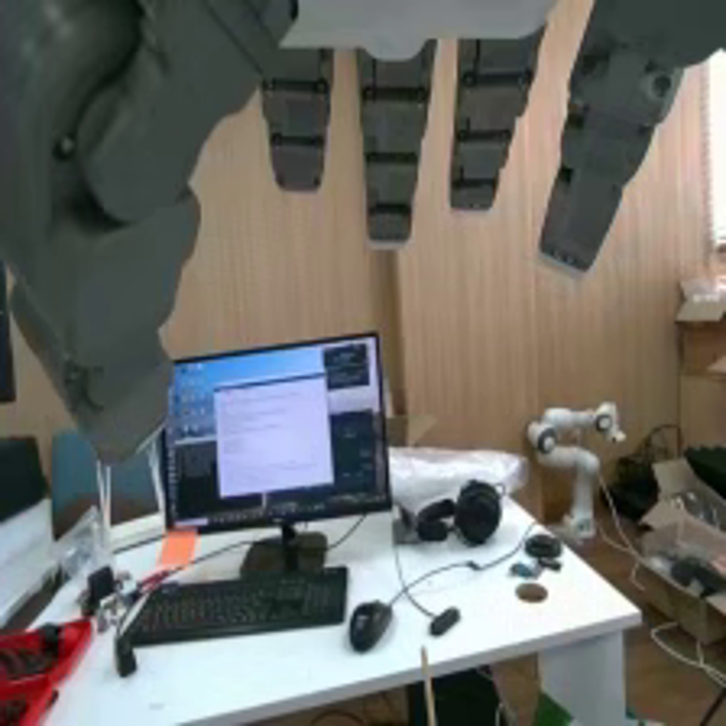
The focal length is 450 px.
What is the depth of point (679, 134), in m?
2.95
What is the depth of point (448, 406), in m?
2.67
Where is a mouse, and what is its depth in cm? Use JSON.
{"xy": [367, 623], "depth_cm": 78.8}
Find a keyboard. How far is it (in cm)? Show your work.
Pixel: (280, 601)
Opposite edges: (138, 616), (345, 594)
Apparent size = sqrt((345 - 138)^2 + (616 - 594)^2) = 208 px
True size ≈ 43.2 cm
Distance from the camera = focal length * true size / apparent size = 450 * 43.2 / 208 = 93.5 cm
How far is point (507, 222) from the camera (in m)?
2.71
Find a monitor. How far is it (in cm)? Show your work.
Pixel: (286, 435)
Opposite edges: (162, 447), (384, 423)
Apparent size = sqrt((384 - 162)^2 + (447 - 423)^2) = 223 px
True size ≈ 54.2 cm
Distance from the camera = focal length * true size / apparent size = 450 * 54.2 / 223 = 109.4 cm
